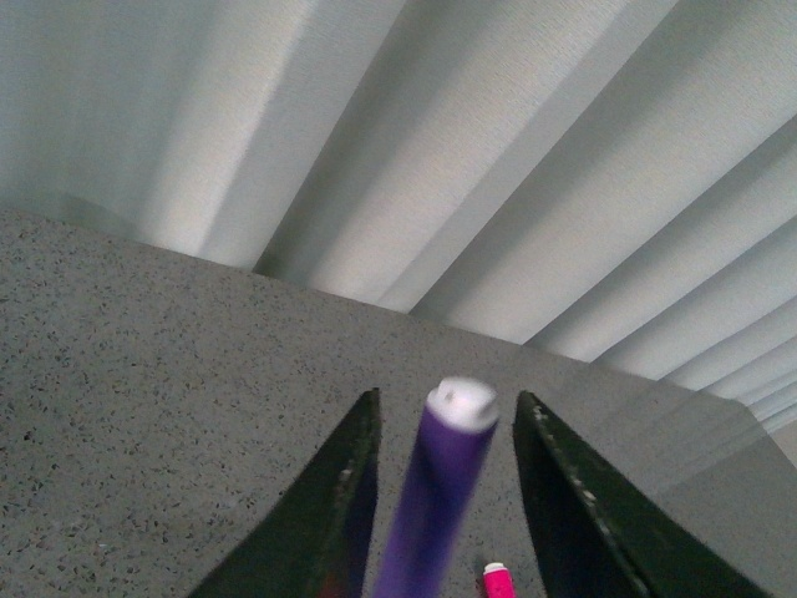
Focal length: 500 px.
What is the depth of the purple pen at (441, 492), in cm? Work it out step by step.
True size: about 1.3 cm
Edges: (405, 483), (468, 500)
Size in the image = sqrt((468 - 405)^2 + (500 - 483)^2) = 65 px
Distance from the camera = focal length * true size / size in the image = 500 * 1.3 / 65 = 10.0 cm
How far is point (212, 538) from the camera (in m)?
0.233
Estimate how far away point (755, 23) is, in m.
0.338
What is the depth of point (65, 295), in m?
0.279
